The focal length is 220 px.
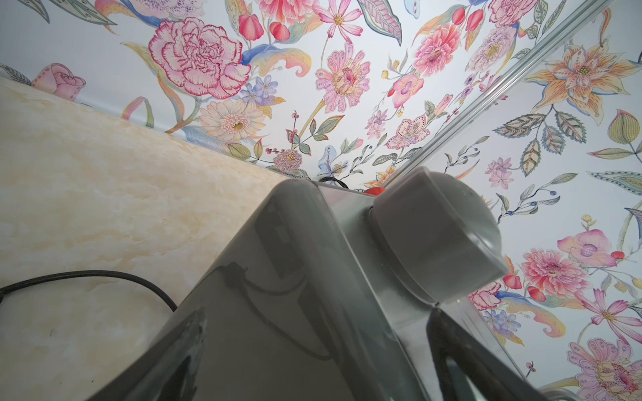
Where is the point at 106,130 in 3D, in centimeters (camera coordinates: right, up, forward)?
(-34.6, 9.9, 36.6)

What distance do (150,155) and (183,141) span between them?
0.271ft

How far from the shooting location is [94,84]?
14.80 inches

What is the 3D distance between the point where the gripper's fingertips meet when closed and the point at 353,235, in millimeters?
44

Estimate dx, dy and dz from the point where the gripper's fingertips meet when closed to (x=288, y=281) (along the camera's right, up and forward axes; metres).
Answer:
(-0.014, 0.013, 0.009)

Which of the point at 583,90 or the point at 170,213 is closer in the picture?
the point at 170,213

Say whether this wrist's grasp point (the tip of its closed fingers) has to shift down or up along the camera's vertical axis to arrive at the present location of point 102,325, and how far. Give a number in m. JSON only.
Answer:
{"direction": "down", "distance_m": 0.075}

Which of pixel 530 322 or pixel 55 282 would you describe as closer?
pixel 55 282

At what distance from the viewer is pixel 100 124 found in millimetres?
367

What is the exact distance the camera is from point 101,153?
33.9cm

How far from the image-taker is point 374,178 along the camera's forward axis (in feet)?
2.959

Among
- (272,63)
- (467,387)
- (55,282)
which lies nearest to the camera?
(467,387)

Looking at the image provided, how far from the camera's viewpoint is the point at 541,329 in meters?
0.585

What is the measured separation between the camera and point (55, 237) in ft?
0.813

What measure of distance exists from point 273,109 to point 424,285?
0.490 m

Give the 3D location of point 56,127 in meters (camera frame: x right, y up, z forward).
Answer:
(-0.372, 0.090, 0.318)

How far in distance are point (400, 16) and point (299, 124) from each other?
1.005ft

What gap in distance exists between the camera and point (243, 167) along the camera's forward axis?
54.8 cm

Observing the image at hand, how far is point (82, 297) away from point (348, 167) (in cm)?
68.2

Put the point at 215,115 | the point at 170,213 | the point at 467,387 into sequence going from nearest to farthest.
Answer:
the point at 467,387 → the point at 170,213 → the point at 215,115

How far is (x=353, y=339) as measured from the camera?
3.27 inches

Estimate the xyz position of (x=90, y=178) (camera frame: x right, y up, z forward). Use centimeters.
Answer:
(-31.2, 2.1, 30.8)

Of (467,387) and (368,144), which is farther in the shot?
(368,144)

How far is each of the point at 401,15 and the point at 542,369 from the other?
870mm

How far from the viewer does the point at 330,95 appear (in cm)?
55.0

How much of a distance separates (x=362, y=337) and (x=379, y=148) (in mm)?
742

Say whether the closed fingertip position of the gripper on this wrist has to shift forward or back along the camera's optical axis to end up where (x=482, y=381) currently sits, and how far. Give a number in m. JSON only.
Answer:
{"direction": "back", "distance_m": 0.027}
